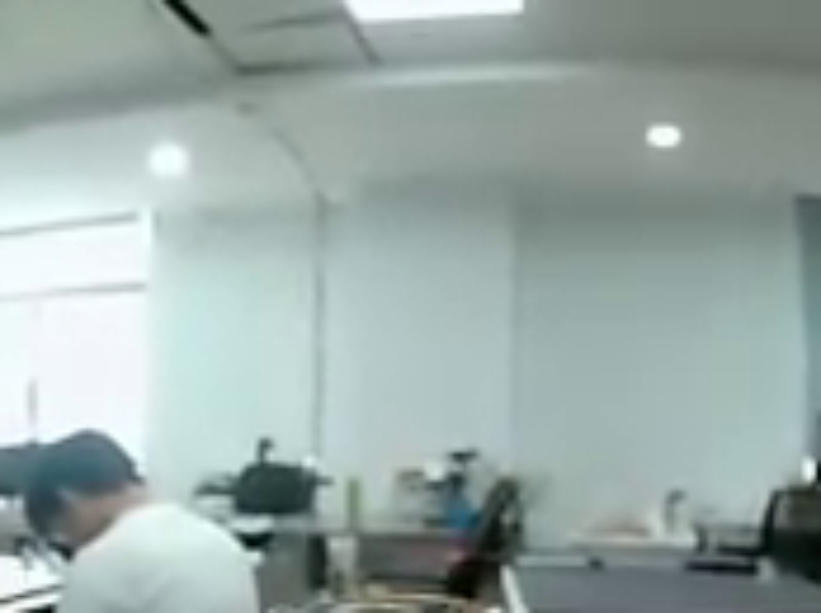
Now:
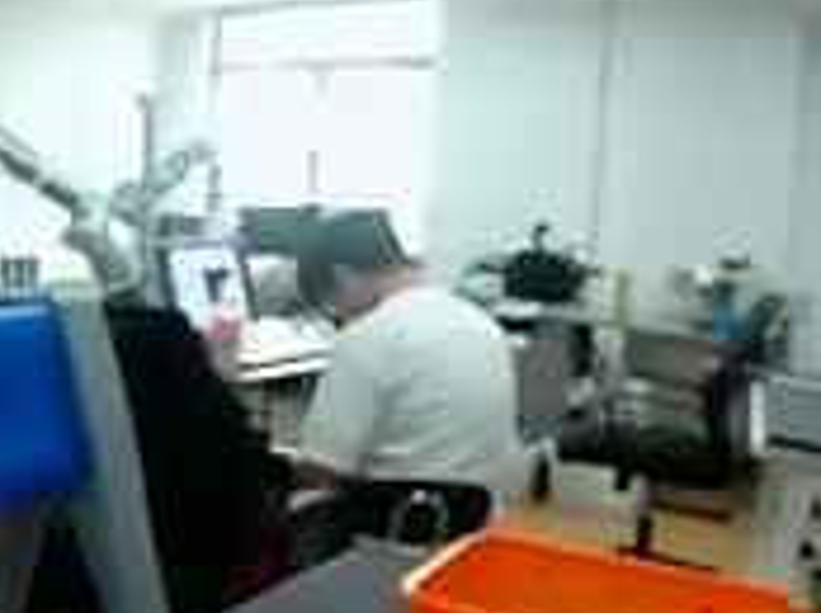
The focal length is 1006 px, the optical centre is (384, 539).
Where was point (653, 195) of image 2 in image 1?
[374, 398]
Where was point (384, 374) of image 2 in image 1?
[123, 598]
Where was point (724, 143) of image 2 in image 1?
[442, 337]
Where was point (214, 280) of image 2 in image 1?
out of view
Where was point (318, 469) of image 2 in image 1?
out of view
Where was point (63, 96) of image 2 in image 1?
out of view
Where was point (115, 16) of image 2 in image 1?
out of view
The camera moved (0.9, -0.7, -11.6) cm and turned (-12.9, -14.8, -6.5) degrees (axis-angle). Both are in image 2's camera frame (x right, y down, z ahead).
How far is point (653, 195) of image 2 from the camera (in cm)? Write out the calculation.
In image 1: (374, 398)
Lens distortion: too large to triangulate
Depth by eye: about 489.9 cm
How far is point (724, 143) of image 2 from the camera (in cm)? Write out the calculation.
In image 1: (442, 337)
Lens distortion: too large to triangulate
Depth by eye: about 468.0 cm
